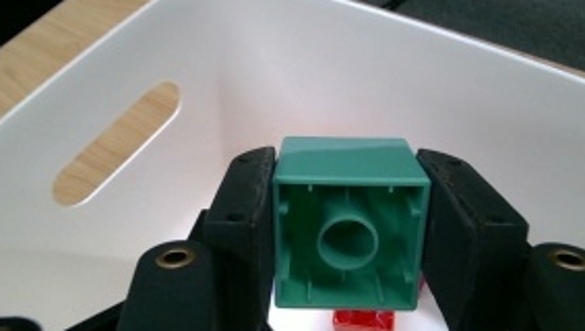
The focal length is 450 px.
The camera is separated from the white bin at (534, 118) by 16.9 centimeters.
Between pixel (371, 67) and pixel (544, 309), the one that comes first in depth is pixel (544, 309).
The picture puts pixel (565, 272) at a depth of 6.6 centimeters.
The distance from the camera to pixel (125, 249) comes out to 25.9 centimeters.
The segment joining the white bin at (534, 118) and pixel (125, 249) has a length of 21.9 centimeters.
